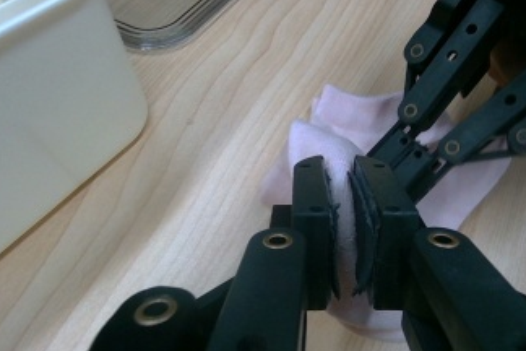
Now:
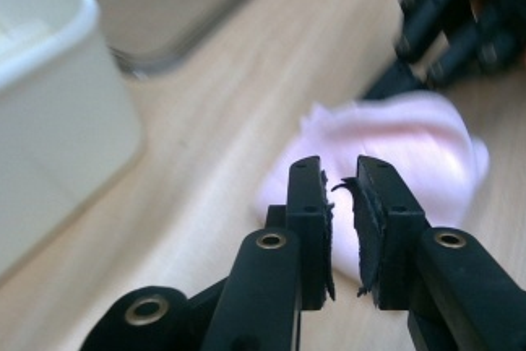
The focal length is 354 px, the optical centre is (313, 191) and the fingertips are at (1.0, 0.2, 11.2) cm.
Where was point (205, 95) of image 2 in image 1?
[213, 70]
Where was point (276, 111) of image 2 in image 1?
[288, 90]
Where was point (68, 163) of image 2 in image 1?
[66, 135]
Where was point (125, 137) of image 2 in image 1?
[128, 111]
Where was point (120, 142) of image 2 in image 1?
[122, 115]
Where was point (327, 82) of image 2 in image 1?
[343, 61]
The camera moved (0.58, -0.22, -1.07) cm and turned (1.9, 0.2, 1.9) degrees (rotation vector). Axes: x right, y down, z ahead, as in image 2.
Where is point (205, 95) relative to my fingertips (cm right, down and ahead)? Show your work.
In image 1: (213, 70)
Lens distortion: small
Corrected for the turn = (213, 70) rotated by (-1.9, -0.2, -1.9) degrees = (209, 86)
Parallax in y = 86 - 95 = -9 px, too small to triangulate
Depth: about 22.0 cm
Right of the camera: about -6.8 cm
Down from the camera: about -6.1 cm
From the fingertips = (right, down, depth) - fingertips = (-6.8, -6.1, 22.0) - (1.0, 0.2, 11.2) = (-7.8, -6.3, 10.8) cm
Would the fingertips close on that exact spot? no
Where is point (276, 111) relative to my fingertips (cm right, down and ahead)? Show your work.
In image 1: (288, 90)
Lens distortion: small
Corrected for the turn = (288, 90) rotated by (-1.9, -0.2, -1.9) degrees = (284, 103)
Parallax in x = 284 - 276 = 8 px, too small to triangulate
Depth: about 21.5 cm
Right of the camera = (x - centre x) * depth / focal length = (276 - 313) * 21.5 / 354 = -2.2 cm
Down from the camera = (y - centre y) * depth / focal length = (111 - 191) * 21.5 / 354 = -4.9 cm
From the fingertips = (right, down, depth) - fingertips = (-2.2, -4.9, 21.5) - (1.0, 0.2, 11.2) = (-3.2, -5.1, 10.3) cm
Would the fingertips close on that exact spot? no
